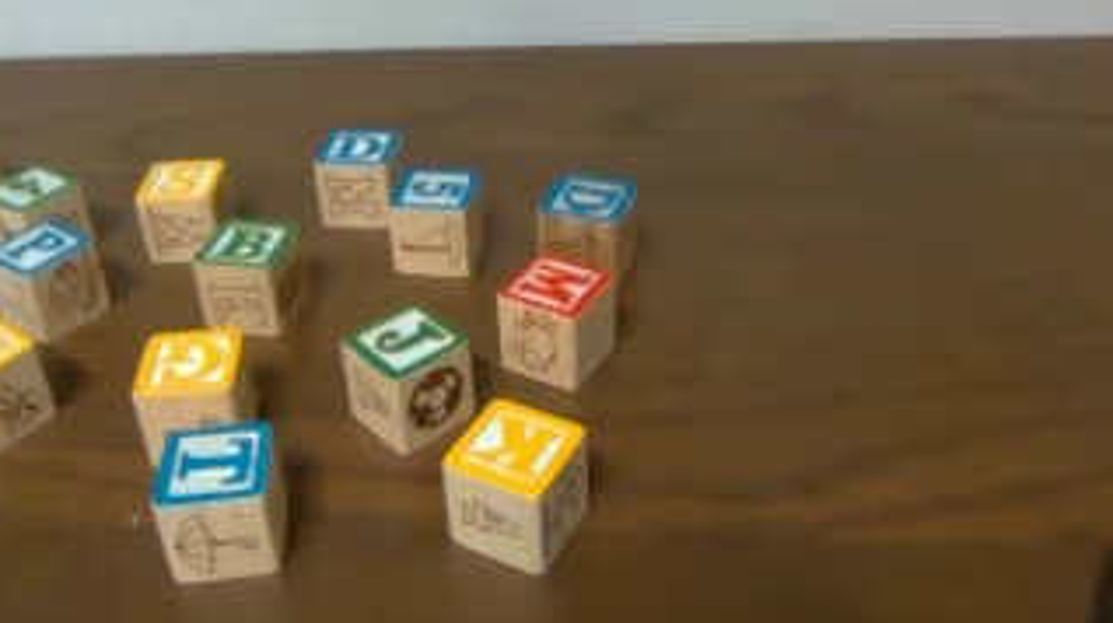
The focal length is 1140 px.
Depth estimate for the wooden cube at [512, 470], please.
30.1cm

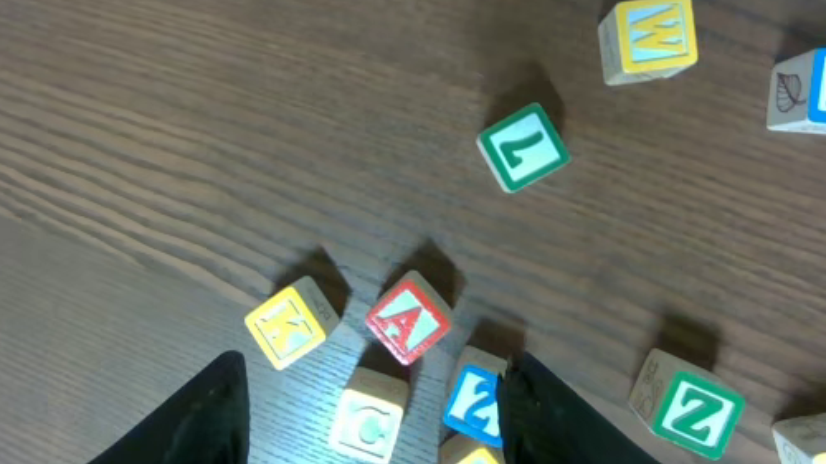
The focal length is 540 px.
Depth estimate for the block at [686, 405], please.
22.3cm

